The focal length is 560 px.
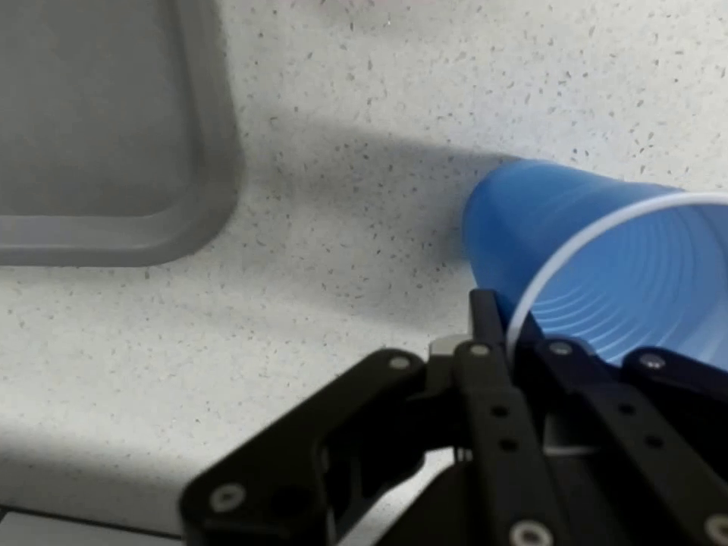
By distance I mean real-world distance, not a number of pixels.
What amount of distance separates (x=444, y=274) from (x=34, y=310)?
226mm

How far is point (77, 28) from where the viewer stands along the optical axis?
235 millimetres

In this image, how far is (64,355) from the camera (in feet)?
1.09

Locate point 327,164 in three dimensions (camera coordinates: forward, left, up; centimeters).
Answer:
(25.8, 1.7, 5.0)

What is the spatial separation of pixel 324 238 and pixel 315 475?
0.19 m

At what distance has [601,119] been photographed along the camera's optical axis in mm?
236

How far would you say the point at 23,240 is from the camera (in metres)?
0.29

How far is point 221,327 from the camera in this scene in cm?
31.2

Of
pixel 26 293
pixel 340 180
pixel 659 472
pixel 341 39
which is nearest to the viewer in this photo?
pixel 659 472

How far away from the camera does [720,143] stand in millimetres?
237

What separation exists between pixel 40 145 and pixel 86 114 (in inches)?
1.16

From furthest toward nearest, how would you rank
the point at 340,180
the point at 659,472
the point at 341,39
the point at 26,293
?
1. the point at 26,293
2. the point at 340,180
3. the point at 341,39
4. the point at 659,472

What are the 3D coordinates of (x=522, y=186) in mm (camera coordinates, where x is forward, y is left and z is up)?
(199, -58, 31)

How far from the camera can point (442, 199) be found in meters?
0.26

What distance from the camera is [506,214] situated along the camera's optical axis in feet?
0.61

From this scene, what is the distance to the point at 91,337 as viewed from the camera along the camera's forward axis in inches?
12.70

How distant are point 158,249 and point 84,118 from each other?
2.65 inches

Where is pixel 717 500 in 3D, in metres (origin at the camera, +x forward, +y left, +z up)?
(0.072, -0.047, -0.030)

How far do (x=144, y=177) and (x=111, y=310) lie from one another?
0.09 m

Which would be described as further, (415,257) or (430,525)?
(415,257)

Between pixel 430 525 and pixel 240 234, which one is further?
pixel 240 234

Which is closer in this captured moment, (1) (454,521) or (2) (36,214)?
(1) (454,521)

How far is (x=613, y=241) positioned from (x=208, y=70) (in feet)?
0.60
